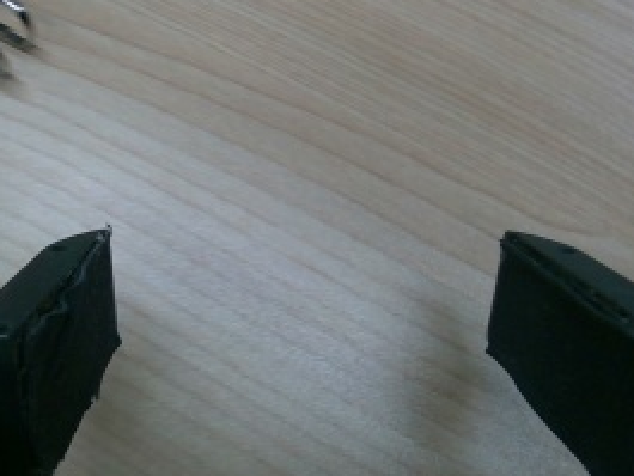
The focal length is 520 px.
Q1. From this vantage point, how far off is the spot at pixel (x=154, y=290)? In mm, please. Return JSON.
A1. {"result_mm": 111}

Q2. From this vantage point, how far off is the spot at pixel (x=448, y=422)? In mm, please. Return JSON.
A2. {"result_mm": 111}

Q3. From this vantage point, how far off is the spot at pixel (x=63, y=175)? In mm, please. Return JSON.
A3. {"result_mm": 118}

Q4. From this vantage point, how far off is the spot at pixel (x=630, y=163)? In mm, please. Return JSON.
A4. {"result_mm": 141}

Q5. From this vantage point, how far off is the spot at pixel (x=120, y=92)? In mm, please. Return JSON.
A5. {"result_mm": 129}

